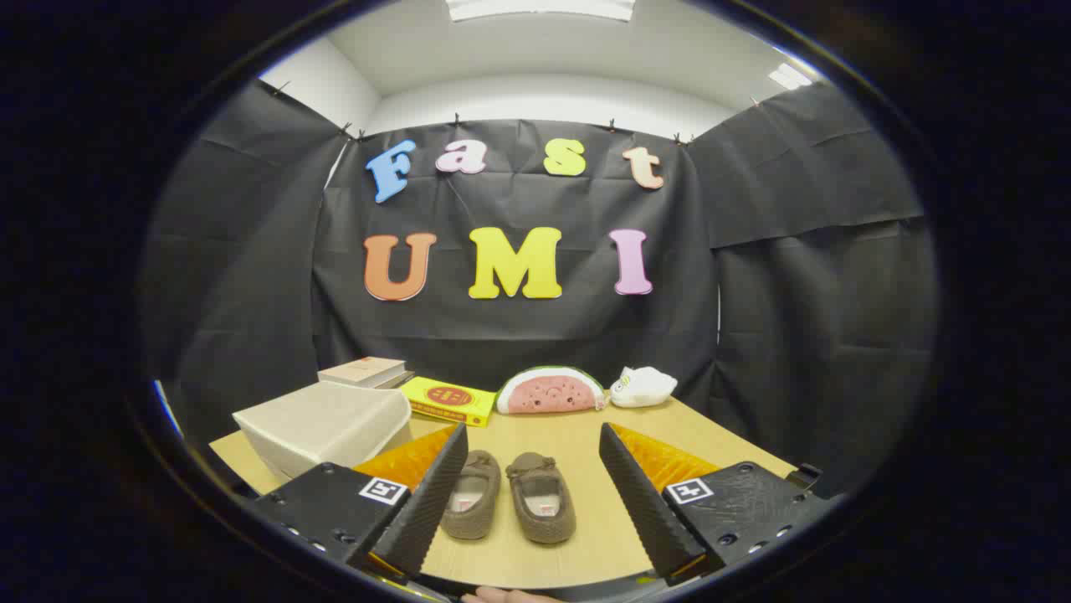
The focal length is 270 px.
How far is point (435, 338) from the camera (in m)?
0.993
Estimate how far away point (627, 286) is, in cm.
104.0
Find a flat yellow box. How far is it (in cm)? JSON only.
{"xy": [447, 399], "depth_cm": 63.7}
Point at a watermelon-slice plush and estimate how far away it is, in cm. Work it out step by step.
Pixel: (550, 389)
Endpoints: (499, 392), (601, 387)
Size in pixels = √((601 - 499)² + (392 - 387)²) = 102 px
Physical size ≈ 27.6 cm
Depth = focal length · physical size / size in pixels = 270 · 27.6 / 102 = 73.1 cm
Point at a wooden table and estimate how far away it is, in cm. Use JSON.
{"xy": [586, 435], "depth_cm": 55.9}
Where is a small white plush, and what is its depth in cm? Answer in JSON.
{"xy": [642, 388], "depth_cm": 67.6}
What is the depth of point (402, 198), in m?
1.014
